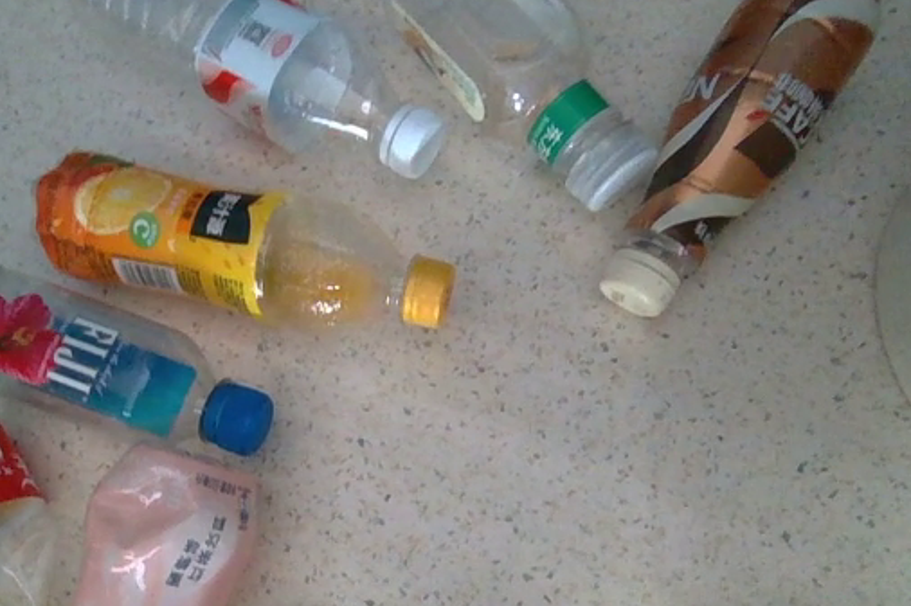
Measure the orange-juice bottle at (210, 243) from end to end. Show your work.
Physical size ≈ 19.7 cm
Edge pixels: (38, 208), (449, 293)
Size in pixels = √((449 - 38)² + (293 - 208)²) = 420 px
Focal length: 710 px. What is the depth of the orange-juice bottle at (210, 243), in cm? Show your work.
Distance = focal length × physical size / size in pixels = 710 × 19.7 / 420 = 33.3 cm
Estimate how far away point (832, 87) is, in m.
0.30
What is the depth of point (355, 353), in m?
0.35
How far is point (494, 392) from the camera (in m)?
0.34
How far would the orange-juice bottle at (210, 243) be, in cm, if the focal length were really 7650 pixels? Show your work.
Distance = focal length × physical size / size in pixels = 7650 × 19.7 / 420 = 358.8 cm
